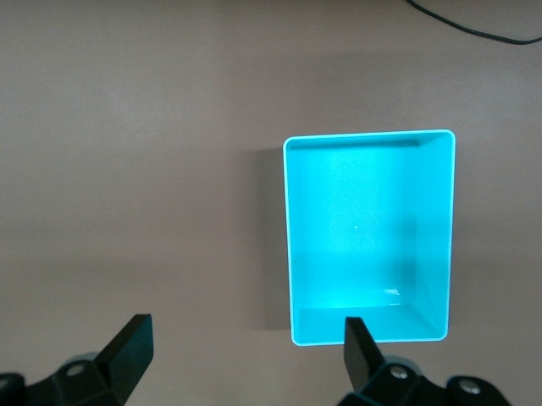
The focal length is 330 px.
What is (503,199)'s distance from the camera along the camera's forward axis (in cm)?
56.7

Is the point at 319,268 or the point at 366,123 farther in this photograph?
the point at 319,268

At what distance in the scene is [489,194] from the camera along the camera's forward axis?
56.7 centimetres

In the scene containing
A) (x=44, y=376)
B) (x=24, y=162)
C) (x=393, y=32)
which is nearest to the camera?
(x=393, y=32)

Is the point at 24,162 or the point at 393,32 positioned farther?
the point at 24,162

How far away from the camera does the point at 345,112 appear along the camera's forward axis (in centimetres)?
55.0

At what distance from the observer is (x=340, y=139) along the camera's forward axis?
1.652 feet

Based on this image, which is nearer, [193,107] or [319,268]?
[193,107]

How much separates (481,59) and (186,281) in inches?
24.91

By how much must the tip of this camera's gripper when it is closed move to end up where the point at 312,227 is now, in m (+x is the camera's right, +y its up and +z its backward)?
(0.081, 0.019, -0.417)

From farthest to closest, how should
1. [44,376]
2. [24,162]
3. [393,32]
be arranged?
1. [44,376]
2. [24,162]
3. [393,32]

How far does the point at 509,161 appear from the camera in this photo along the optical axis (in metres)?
0.557

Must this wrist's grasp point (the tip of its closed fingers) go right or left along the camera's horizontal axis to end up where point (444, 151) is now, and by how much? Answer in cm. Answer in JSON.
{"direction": "right", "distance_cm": 26.2}

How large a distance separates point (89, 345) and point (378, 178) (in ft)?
2.057

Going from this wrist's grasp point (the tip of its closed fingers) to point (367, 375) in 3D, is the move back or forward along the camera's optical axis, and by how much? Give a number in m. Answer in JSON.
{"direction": "back", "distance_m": 0.050}

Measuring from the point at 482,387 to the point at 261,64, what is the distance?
1.759 ft

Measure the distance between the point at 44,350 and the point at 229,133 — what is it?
55.4 centimetres

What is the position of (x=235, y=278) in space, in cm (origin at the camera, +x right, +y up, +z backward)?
(-7.0, -13.6, -60.0)

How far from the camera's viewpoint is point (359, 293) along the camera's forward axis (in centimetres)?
59.8

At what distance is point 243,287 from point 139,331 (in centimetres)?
47.7

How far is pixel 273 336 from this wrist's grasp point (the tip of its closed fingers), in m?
0.491

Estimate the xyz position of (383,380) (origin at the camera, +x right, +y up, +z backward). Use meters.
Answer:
(0.034, -0.055, -0.101)

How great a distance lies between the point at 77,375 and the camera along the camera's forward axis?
10.3 cm

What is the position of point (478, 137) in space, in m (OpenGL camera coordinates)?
(0.350, 0.114, -0.552)

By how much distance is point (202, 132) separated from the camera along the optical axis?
1.838 feet

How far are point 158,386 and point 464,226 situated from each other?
65.1cm

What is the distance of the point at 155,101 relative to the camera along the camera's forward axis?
0.554 metres
